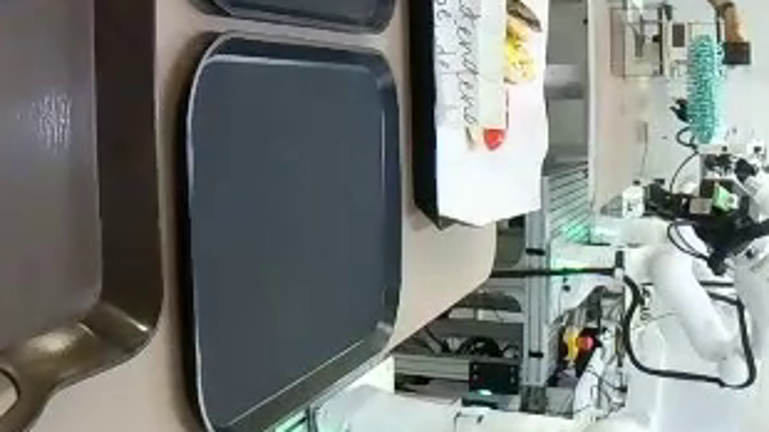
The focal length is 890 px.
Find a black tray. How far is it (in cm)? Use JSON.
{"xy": [291, 125], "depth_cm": 63.5}
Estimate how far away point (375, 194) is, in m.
0.790
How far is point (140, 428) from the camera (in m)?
0.489
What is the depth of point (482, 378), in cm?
295.6
